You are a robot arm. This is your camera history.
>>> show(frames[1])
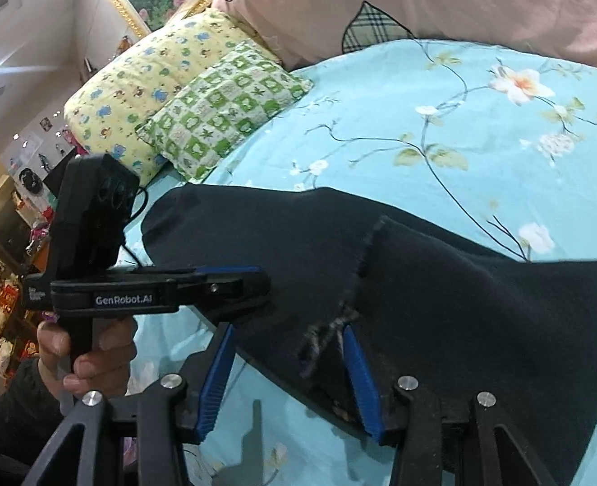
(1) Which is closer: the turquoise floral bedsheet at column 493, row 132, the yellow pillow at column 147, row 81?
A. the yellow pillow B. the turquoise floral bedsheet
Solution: B
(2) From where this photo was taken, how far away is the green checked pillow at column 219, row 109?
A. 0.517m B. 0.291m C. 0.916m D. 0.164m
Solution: A
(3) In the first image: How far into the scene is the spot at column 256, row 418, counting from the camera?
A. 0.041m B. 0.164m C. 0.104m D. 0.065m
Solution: B
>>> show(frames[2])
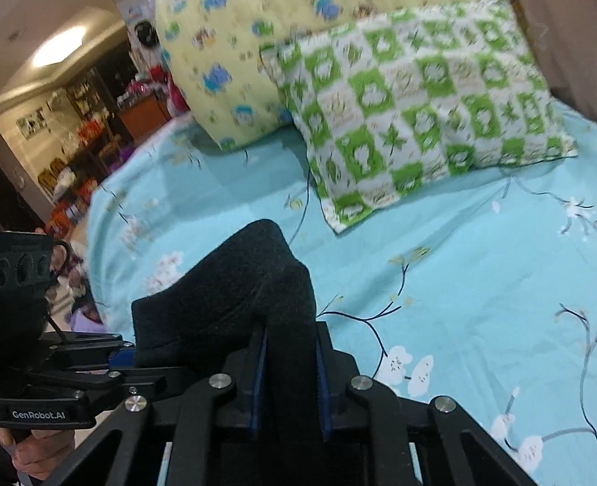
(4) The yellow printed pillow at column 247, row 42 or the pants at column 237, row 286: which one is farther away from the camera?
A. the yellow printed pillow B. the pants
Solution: A
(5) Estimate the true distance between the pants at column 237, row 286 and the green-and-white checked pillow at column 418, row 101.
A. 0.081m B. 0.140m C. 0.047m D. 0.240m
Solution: D
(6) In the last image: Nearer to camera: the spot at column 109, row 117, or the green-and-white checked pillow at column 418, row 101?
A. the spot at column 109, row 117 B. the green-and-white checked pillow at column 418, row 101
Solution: B
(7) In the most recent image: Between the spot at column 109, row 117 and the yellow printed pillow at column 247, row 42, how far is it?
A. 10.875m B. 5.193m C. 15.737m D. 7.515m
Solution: B
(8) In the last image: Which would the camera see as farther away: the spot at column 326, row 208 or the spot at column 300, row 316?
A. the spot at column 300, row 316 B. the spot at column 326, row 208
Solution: B
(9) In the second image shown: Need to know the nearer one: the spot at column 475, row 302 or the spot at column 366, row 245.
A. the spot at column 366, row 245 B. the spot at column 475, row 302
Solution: B
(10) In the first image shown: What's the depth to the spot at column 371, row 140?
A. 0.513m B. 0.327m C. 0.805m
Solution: B
